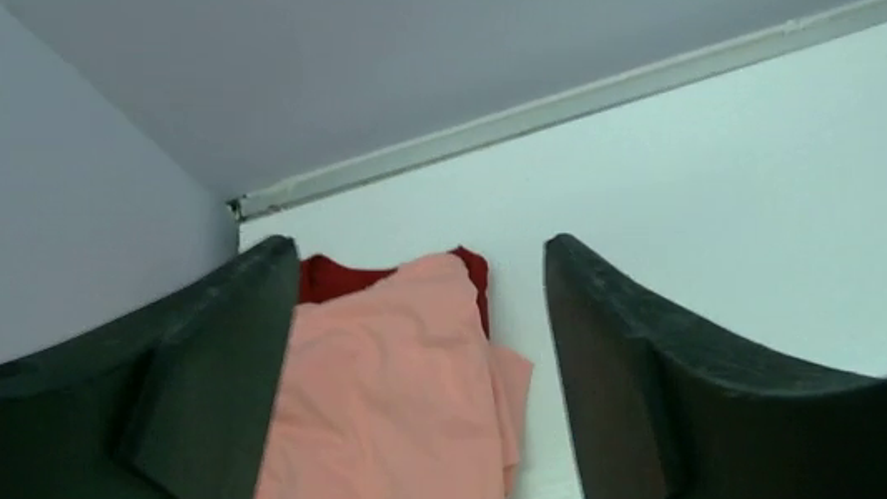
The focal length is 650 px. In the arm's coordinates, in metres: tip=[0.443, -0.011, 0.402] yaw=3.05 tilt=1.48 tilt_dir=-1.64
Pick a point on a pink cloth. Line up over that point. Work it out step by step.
Pink cloth: pixel (393, 446)
Spot straight below the gripper: (562, 486)
Offset right in the picture ≈ -0.116 m
Offset up in the picture ≈ 0.026 m
Picture right, in the arm's axes = (cos(yaw), sin(yaw)) = (cos(3.05), sin(3.05)) = (-0.996, 0.091)
Picture up, in the arm's axes = (-sin(yaw), cos(yaw)) = (-0.091, -0.996)
Move = offset right · picture right + offset up · picture up = -0.116 · (-0.996, 0.091) + 0.026 · (-0.091, -0.996) = (0.113, -0.036) m
Target = tip + move = (0.443, -0.011) + (0.113, -0.036) = (0.556, -0.047) m
Length of the move = √(0.113² + (-0.036)²) = 0.119 m
Already lined up (within 0.02 m)? 0.119 ≥ 0.02, so no
